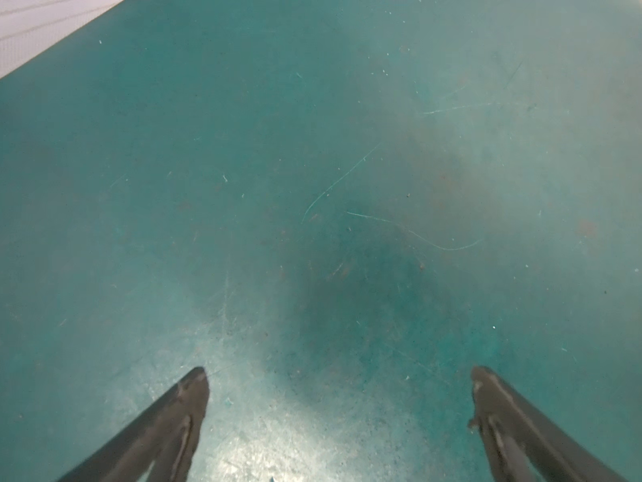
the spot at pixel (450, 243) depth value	20.1 centimeters
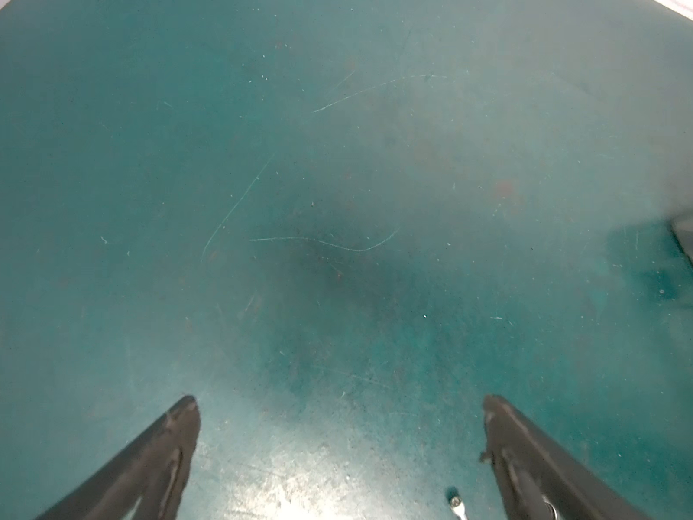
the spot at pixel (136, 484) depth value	6.8 centimeters
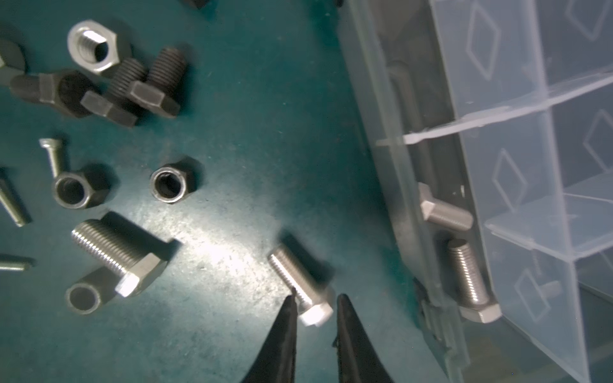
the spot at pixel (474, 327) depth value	16.6 centimeters
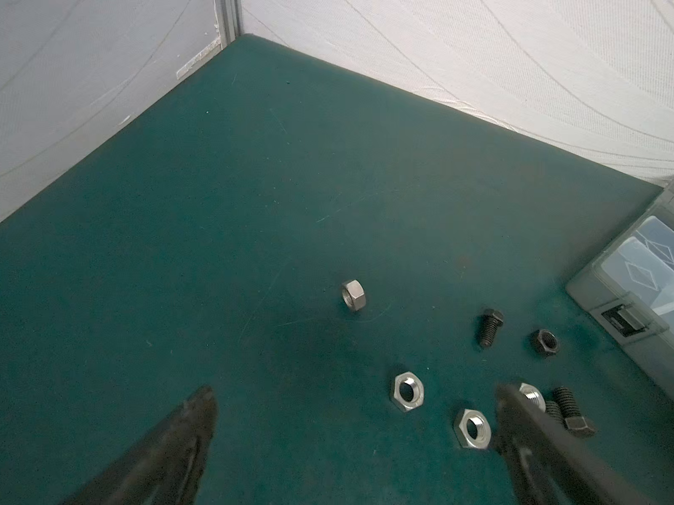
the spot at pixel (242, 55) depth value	46.4 centimeters
